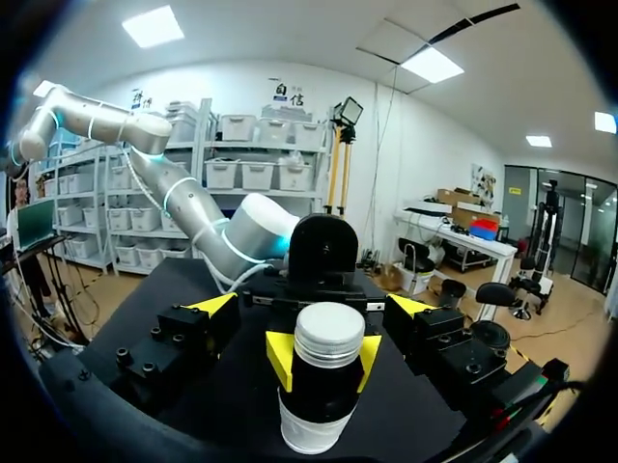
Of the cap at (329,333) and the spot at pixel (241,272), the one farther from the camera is the spot at pixel (241,272).
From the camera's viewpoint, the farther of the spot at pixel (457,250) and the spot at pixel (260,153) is the spot at pixel (457,250).
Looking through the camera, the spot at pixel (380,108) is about 2.27m away.
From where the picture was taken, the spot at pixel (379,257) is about 2.75m away.
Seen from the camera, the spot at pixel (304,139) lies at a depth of 1.71m.
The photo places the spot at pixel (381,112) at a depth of 2.29m.
